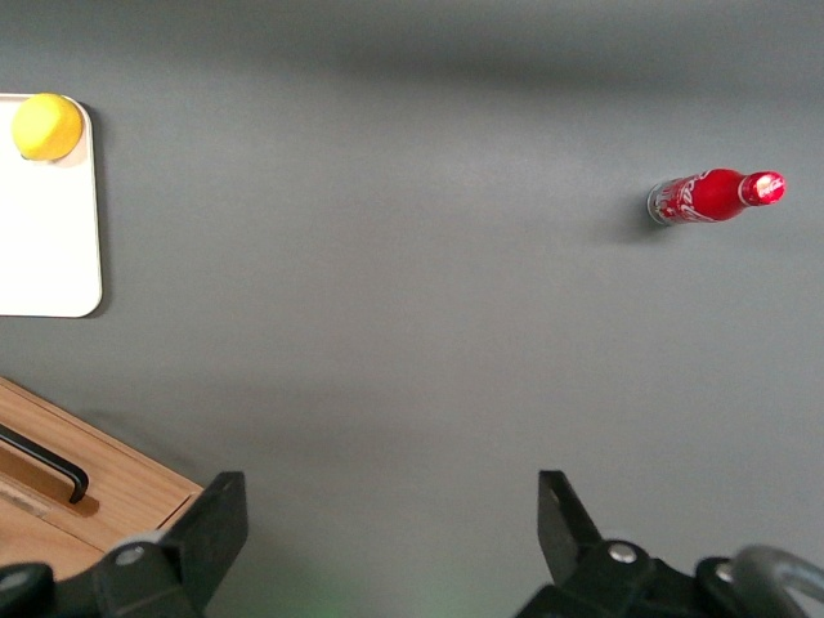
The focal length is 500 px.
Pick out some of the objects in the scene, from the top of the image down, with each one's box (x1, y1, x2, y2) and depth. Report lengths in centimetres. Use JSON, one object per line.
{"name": "yellow lemon", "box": [12, 93, 82, 161], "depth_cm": 54.6}
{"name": "white tray", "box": [0, 94, 102, 317], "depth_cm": 60.9}
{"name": "red coca-cola bottle", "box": [648, 169, 785, 225], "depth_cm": 46.0}
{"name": "wooden drawer cabinet", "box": [0, 379, 201, 578], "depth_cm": 54.7}

